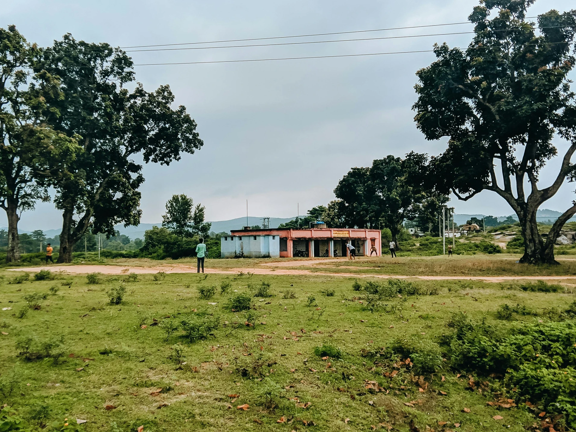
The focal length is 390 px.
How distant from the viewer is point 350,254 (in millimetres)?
38232

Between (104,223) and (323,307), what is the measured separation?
29172 mm

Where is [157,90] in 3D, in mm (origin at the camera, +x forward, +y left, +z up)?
(34756, 11630, 11194)

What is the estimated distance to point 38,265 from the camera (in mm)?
26559

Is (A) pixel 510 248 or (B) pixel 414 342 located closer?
(B) pixel 414 342

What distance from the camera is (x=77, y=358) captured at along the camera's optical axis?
20.1 feet

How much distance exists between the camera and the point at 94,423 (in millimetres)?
4282

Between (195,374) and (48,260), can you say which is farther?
(48,260)

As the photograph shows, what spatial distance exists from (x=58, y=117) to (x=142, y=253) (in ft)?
86.7

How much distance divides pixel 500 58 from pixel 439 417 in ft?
89.6

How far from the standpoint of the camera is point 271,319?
8.90 metres

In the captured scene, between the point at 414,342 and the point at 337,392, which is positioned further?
the point at 414,342

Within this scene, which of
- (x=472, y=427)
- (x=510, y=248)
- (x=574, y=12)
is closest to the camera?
(x=472, y=427)

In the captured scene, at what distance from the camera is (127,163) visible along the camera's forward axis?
114ft

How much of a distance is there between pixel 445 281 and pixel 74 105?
95.6ft

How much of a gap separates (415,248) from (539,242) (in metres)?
35.9

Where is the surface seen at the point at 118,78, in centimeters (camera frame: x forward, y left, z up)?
(3301, 1438, 1168)

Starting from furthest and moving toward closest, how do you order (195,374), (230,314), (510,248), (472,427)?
(510,248) → (230,314) → (195,374) → (472,427)

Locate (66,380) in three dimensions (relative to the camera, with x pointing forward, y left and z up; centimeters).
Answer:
(530, 302, -225)

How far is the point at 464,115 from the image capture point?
92.2 ft

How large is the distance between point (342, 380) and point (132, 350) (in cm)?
348

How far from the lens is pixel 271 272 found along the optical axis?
869 inches

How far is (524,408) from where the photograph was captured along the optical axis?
16.5 ft
